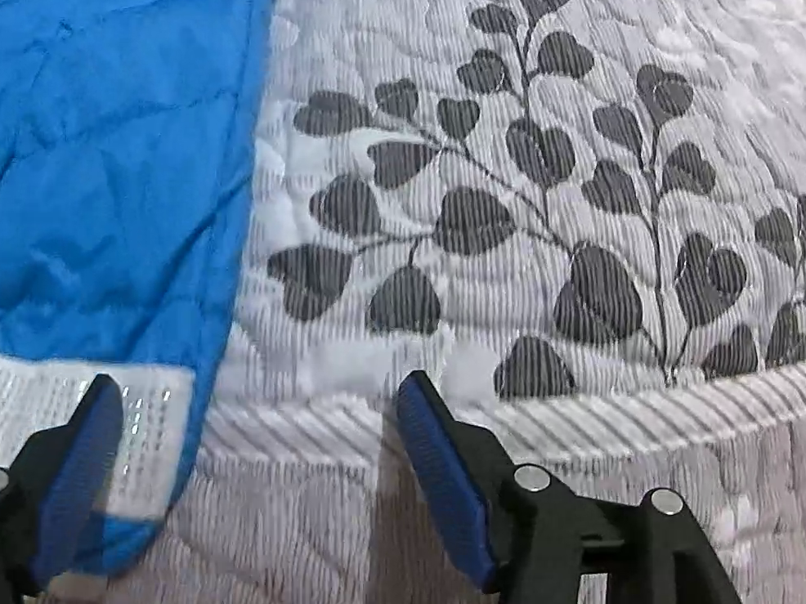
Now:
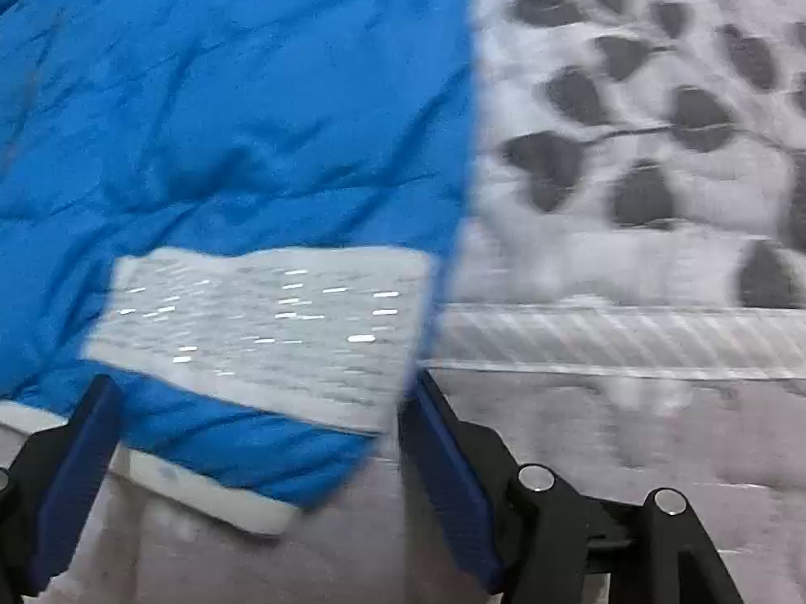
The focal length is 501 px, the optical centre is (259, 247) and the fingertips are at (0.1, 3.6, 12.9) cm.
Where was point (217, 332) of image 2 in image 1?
[22, 431]
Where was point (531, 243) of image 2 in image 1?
[291, 349]
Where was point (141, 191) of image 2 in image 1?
out of view
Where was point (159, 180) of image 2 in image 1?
out of view
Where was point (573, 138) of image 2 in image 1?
[337, 249]
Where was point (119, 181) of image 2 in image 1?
out of view
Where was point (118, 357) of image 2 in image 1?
out of view
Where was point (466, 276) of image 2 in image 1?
[232, 380]
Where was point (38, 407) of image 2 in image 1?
out of view
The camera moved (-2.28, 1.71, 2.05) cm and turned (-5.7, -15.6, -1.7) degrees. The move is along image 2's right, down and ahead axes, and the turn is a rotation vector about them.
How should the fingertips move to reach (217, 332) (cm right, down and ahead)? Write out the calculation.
Match in image 1: (22, 431)
Lens distortion: too large to triangulate
Estimated depth ≈ 13.6 cm
Right of the camera = (x − centre x) × depth ÷ focal length = (217 − 259) × 13.6 ÷ 501 = -1.1 cm
Down from the camera = (y − centre y) × depth ÷ focal length = (332 − 247) × 13.6 ÷ 501 = 2.3 cm
From the fingertips = (right, down, depth) − fingertips = (-1.1, 2.3, 13.6) − (0.1, 3.6, 12.9) = (-1.2, -1.3, 0.7) cm
Between the fingers? maybe
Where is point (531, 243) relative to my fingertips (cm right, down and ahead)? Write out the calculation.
Match in image 1: (291, 349)
Lens distortion: too large to triangulate
Estimated depth ≈ 11.2 cm
Right of the camera ≈ 6.8 cm
Down from the camera ≈ -0.1 cm
From the fingertips = (right, down, depth) − fingertips = (6.8, -0.1, 11.2) − (0.1, 3.6, 12.9) = (6.7, -3.7, -1.7) cm
Between the fingers? no
